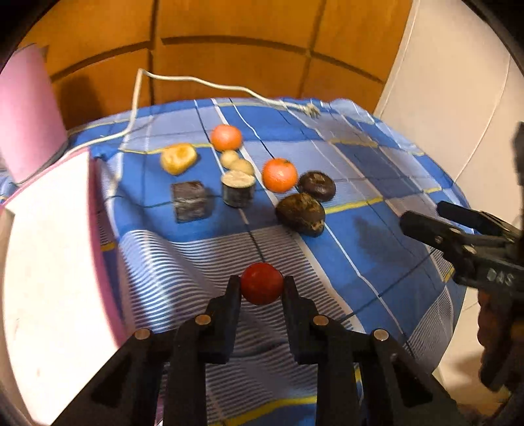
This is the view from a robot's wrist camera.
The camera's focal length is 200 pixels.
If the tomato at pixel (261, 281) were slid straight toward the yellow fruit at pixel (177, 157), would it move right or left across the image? Left.
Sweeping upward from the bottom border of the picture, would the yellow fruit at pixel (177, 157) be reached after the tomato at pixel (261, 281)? Yes.
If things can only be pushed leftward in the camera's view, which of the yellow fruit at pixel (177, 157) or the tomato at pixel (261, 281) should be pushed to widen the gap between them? The yellow fruit.
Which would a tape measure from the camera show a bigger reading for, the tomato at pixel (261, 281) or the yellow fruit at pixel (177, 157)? The yellow fruit.
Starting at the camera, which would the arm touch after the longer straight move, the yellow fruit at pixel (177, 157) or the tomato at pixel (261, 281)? The yellow fruit.
